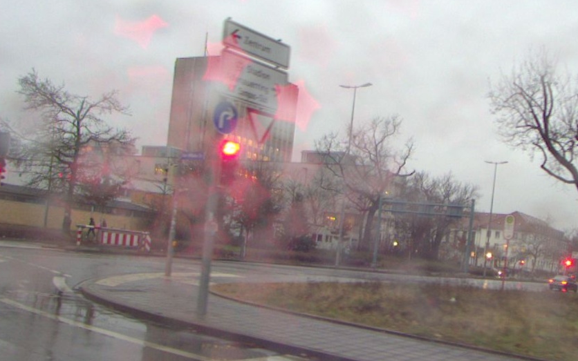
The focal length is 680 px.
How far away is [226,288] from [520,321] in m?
7.25

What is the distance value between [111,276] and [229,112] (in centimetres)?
782

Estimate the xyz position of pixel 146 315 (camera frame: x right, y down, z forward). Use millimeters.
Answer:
(-2538, 2363, 12406)

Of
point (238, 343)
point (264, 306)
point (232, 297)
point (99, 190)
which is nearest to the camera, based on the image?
point (238, 343)

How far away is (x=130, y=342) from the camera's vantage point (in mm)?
9681

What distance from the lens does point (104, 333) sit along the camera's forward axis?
33.5 feet

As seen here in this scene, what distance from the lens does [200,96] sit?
1301 cm

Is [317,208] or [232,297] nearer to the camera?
[317,208]

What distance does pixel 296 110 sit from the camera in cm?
1331

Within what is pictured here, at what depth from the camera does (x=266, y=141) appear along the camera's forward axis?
1347cm

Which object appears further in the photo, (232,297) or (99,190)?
(99,190)

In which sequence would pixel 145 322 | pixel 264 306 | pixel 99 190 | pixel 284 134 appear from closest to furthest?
pixel 145 322 → pixel 284 134 → pixel 264 306 → pixel 99 190

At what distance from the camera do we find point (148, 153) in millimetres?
12899

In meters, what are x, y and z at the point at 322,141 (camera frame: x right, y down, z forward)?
(0.67, -0.72, 13.38)

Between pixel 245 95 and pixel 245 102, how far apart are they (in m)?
0.12

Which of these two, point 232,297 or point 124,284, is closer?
point 232,297

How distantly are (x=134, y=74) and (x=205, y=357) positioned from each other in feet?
19.0

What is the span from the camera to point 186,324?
12.3 meters

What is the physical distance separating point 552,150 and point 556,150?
0.22 m

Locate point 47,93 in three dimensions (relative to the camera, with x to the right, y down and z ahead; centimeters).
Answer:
(-1831, -621, 5568)

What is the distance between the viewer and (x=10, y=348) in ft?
27.0

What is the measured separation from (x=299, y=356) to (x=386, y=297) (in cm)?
725

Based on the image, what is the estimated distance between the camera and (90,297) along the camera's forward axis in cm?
1450
